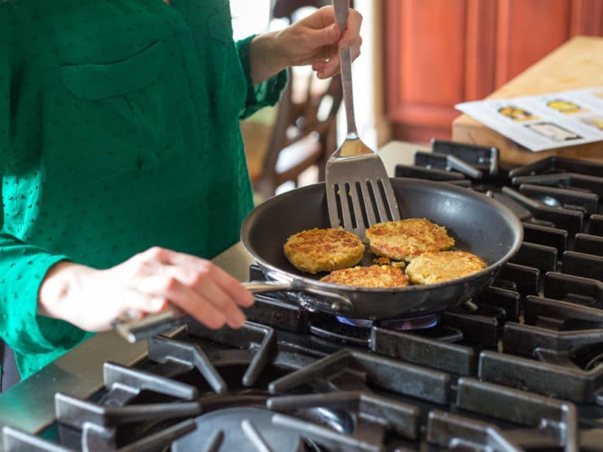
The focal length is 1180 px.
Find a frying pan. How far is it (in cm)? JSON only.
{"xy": [412, 202], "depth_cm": 129.4}
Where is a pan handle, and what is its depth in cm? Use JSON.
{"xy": [176, 320], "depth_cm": 93.9}
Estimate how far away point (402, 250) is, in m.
1.194
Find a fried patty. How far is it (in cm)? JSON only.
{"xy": [407, 239], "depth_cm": 121.4}
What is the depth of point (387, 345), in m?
1.047
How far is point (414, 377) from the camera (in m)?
1.002
